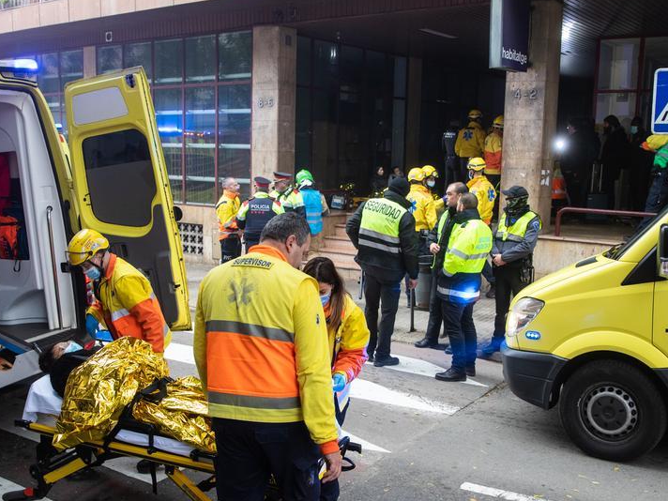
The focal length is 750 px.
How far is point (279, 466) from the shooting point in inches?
124

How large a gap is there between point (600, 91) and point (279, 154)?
243 inches

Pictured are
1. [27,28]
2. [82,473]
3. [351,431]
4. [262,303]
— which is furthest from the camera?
[27,28]

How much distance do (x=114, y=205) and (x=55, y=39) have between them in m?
14.1

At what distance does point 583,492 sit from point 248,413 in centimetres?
275

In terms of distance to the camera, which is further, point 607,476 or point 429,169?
point 429,169

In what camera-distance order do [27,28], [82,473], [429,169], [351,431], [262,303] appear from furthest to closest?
1. [27,28]
2. [429,169]
3. [351,431]
4. [82,473]
5. [262,303]

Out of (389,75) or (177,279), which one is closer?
(177,279)

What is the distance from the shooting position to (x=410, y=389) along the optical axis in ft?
23.2

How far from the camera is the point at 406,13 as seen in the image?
13616mm

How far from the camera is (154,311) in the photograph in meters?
5.00

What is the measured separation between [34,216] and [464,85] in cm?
1608

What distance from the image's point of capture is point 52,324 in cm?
635

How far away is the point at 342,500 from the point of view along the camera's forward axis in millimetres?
4618

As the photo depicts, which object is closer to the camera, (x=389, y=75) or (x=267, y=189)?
(x=267, y=189)

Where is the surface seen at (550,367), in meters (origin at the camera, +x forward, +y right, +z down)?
(5.45, 1.57, 0.85)

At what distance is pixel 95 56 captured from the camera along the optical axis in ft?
60.0

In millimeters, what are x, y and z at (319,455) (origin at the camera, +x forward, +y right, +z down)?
(3226, -64, 893)

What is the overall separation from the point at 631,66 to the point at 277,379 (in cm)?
1311

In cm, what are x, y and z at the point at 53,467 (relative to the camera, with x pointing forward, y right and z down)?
(430, -164, 127)

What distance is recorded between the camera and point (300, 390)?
3.14 metres

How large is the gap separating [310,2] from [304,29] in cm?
103

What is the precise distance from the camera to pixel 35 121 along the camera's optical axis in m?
6.09
